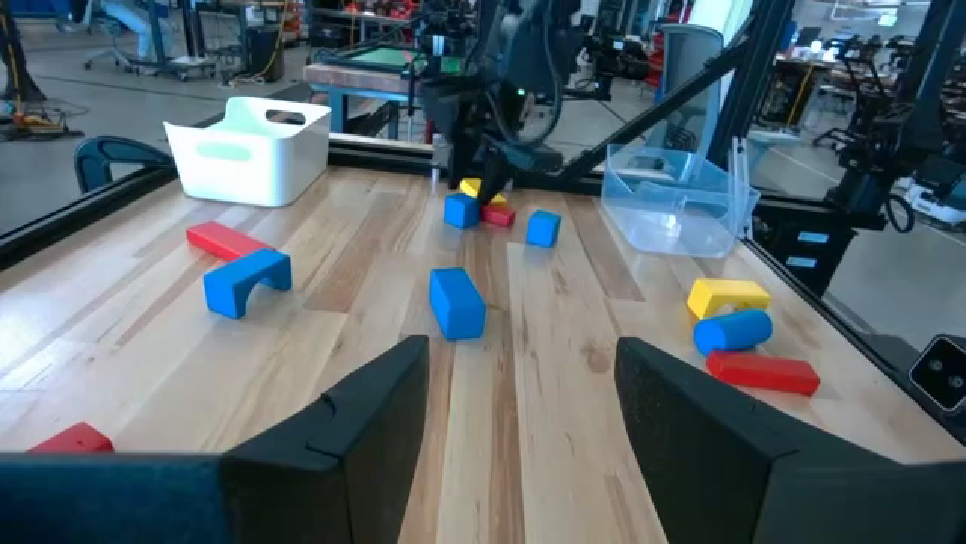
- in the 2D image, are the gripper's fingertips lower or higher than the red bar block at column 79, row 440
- higher
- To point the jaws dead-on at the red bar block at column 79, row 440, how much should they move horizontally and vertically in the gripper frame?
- left by 215 mm, down by 104 mm
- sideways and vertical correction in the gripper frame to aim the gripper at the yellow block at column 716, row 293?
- right by 196 mm, down by 110 mm
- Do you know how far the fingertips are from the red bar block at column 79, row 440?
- 260 mm
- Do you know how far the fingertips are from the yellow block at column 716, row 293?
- 386 mm
